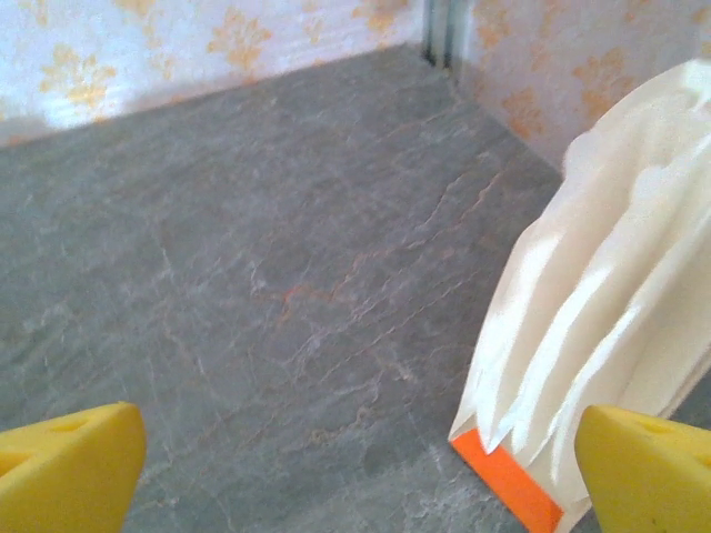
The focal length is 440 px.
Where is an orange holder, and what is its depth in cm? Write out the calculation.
Position in the image: (513, 484)
Edges: (494, 494), (522, 468)
Apparent size = sqrt((522 - 494)^2 + (494 - 468)^2) = 38 px
Actual size: about 1.6 cm
Depth = focal length * actual size / apparent size = 440 * 1.6 / 38 = 18.5 cm
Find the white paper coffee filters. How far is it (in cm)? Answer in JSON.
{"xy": [628, 268], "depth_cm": 13.9}
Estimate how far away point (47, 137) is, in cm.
38.1
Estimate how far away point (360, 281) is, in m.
0.26
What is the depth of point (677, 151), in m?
0.14
